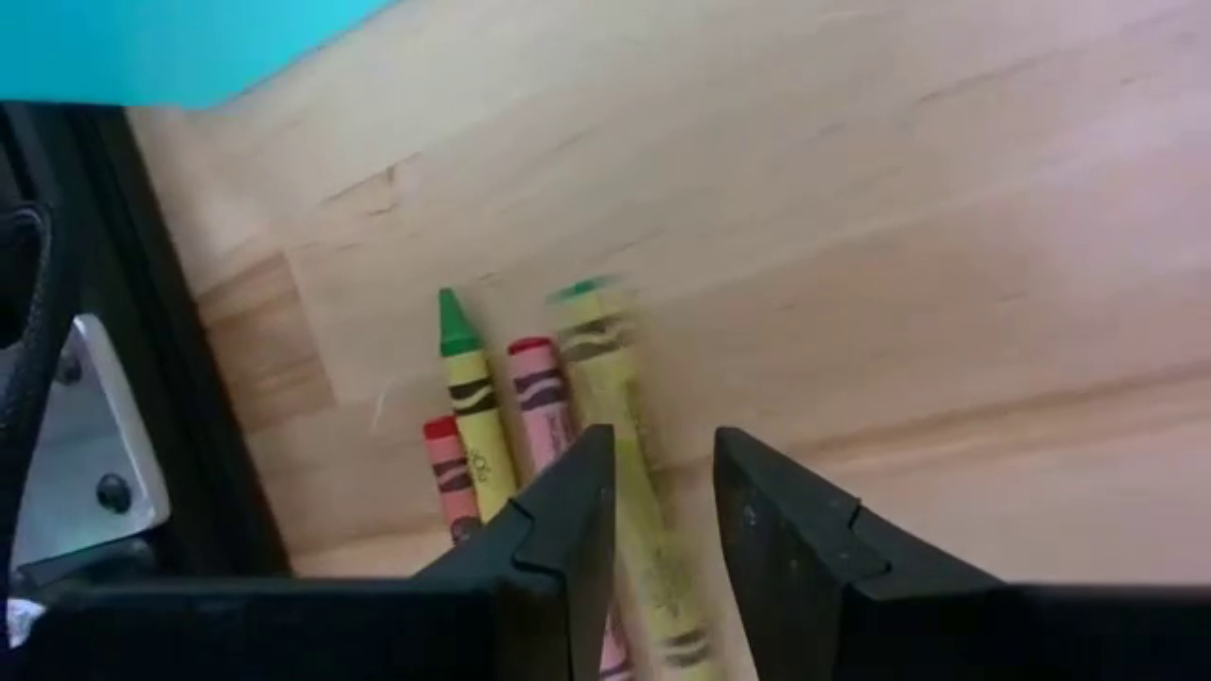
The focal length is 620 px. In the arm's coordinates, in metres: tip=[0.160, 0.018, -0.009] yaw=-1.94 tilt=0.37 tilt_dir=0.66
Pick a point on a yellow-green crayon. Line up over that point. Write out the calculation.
Yellow-green crayon: at (610, 381)
Going straight down, the gripper lands at: (675, 442)
Offset right in the picture ≈ -0.012 m
Offset up in the picture ≈ 0.011 m
Picture right, in the arm's axes = (cos(yaw), sin(yaw)) = (cos(-1.94), sin(-1.94)) = (-0.361, -0.933)
Picture up, in the arm's axes = (-sin(yaw), cos(yaw)) = (0.933, -0.361)
Move = offset right × picture right + offset up × picture up = -0.012 × (-0.361, -0.933) + 0.011 × (0.933, -0.361) = (0.015, 0.007) m
Target = tip + move = (0.160, 0.018) + (0.015, 0.007) = (0.175, 0.025) m
Length of the move = √(0.015² + 0.007²) = 0.017 m
Lined up to begin with (within 0.02 m)? 0.017 < 0.02, so yes
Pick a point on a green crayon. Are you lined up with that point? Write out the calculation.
Green crayon: at (464, 386)
Going straight down, the gripper lands at: (675, 442)
Offset right in the picture ≈ -0.041 m
Offset up in the picture ≈ 0.009 m
Picture right, in the arm's axes = (cos(yaw), sin(yaw)) = (cos(-1.94), sin(-1.94)) = (-0.361, -0.933)
Picture up, in the arm's axes = (-sin(yaw), cos(yaw)) = (0.933, -0.361)
Move = offset right × picture right + offset up × picture up = -0.041 × (-0.361, -0.933) + 0.009 × (0.933, -0.361) = (0.023, 0.035) m
Target = tip + move = (0.160, 0.018) + (0.023, 0.035) = (0.183, 0.053) m
Length of the move = √(0.023² + 0.035²) = 0.042 m
Lined up (within 0.02 m)? 0.042 ≥ 0.02, so no
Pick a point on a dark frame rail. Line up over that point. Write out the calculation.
Dark frame rail: at (175, 356)
Going straight down, the gripper lands at: (675, 442)
Offset right in the picture ≈ -0.117 m
Offset up in the picture ≈ 0.012 m
Picture right, in the arm's axes = (cos(yaw), sin(yaw)) = (cos(-1.94), sin(-1.94)) = (-0.361, -0.933)
Picture up, in the arm's axes = (-sin(yaw), cos(yaw)) = (0.933, -0.361)
Move = offset right × picture right + offset up × picture up = -0.117 × (-0.361, -0.933) + 0.012 × (0.933, -0.361) = (0.053, 0.105) m
Target = tip + move = (0.160, 0.018) + (0.053, 0.105) = (0.213, 0.123) m
Length of the move = √(0.053² + 0.105²) = 0.118 m
Lined up to begin with (within 0.02 m)? 0.118 ≥ 0.02, so no
